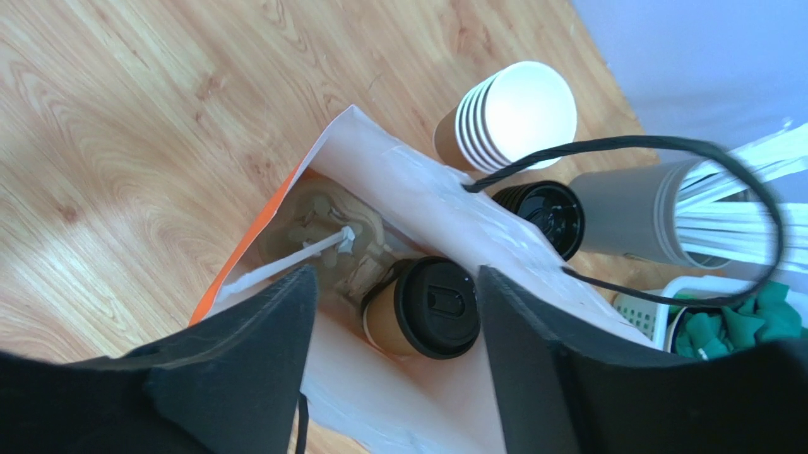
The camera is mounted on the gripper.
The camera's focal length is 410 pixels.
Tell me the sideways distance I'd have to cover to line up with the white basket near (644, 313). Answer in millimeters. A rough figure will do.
That's 287 mm to the right.
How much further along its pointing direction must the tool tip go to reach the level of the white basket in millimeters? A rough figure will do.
140 mm or so.
